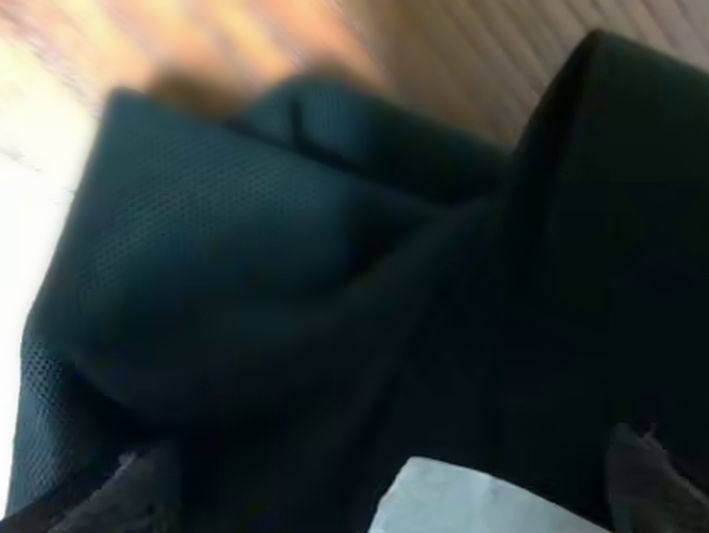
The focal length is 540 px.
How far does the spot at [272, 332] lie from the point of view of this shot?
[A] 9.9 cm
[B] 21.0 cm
[A] 9.9 cm
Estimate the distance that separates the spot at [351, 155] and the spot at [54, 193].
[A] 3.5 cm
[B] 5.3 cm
[B] 5.3 cm
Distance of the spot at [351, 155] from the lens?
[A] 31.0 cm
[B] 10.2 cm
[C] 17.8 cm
[B] 10.2 cm
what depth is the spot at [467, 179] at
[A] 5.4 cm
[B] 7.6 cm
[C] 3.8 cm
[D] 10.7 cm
[D] 10.7 cm
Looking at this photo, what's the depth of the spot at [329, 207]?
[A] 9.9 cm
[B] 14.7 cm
[A] 9.9 cm
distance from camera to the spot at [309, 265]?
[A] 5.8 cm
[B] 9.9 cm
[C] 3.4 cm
[B] 9.9 cm
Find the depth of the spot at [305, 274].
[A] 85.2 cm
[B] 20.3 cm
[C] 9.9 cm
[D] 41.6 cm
[C] 9.9 cm
